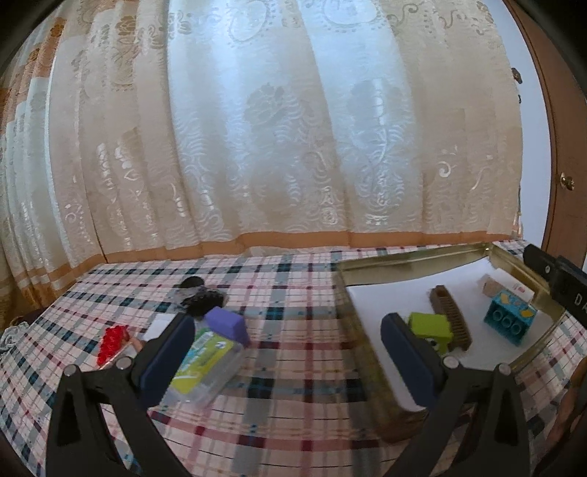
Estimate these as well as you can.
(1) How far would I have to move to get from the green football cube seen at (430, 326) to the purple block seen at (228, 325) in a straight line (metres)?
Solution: 0.185m
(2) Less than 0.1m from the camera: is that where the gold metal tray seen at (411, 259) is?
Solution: No
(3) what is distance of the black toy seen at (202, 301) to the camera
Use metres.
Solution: 0.244m
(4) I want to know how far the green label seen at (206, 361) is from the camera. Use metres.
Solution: 0.169m
